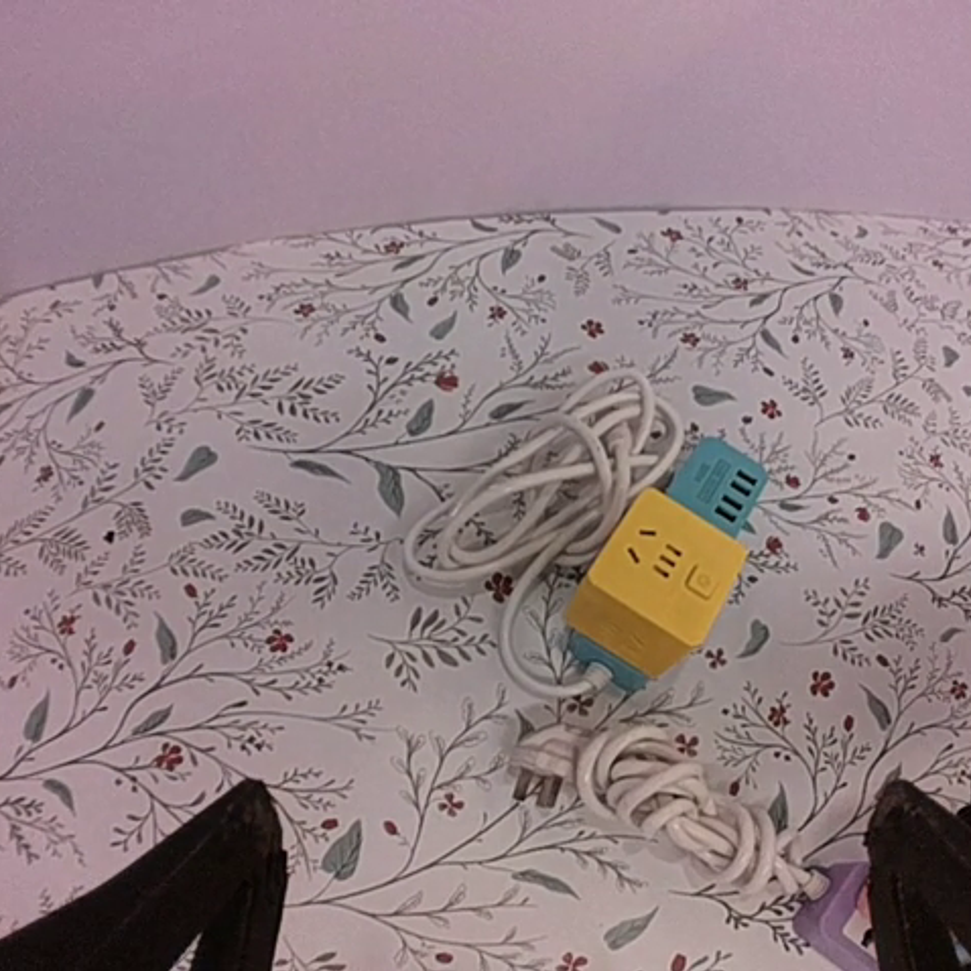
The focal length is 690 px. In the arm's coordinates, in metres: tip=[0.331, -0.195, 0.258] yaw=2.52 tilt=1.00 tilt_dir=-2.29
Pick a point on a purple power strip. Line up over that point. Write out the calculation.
Purple power strip: at (833, 923)
Going straight down, the gripper lands at: (494, 857)
Gap right in the picture ≈ 0.166 m
Gap up in the picture ≈ -0.043 m
Picture right, in the arm's axes = (cos(yaw), sin(yaw)) = (cos(2.52), sin(2.52)) = (-0.813, 0.582)
Picture up, in the arm's axes = (-sin(yaw), cos(yaw)) = (-0.582, -0.813)
Move = gap right × picture right + gap up × picture up = 0.166 × (-0.813, 0.582) + (-0.043) × (-0.582, -0.813) = (-0.110, 0.132) m
Goal = tip + move = (0.331, -0.195) + (-0.110, 0.132) = (0.221, -0.063) m
Length of the move = √((-0.110)² + 0.132²) = 0.172 m
Lined up before the move (within 0.02 m)? 0.172 ≥ 0.02, so no
